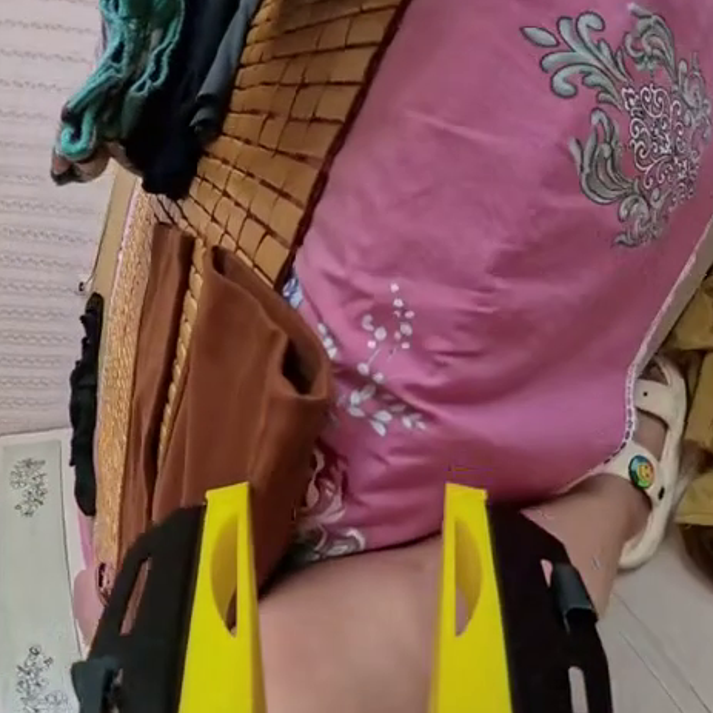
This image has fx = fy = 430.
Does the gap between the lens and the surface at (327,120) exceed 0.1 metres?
Yes.
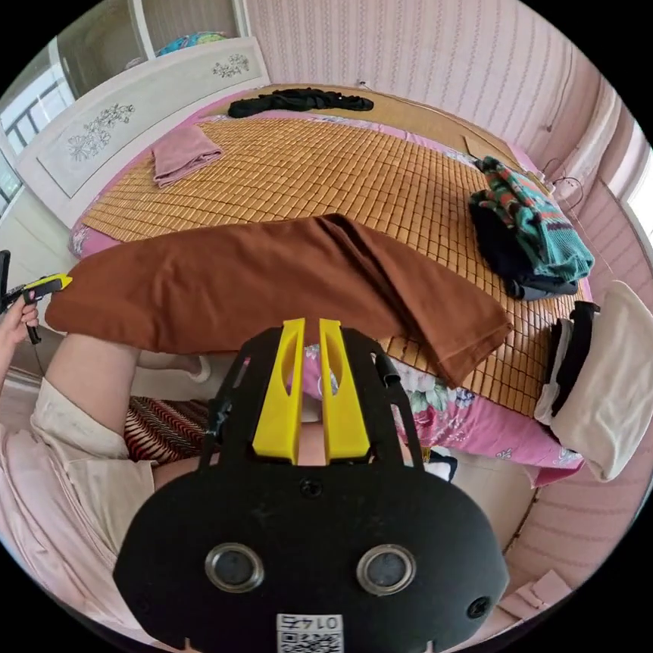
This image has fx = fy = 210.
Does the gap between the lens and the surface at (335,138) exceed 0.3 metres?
Yes.
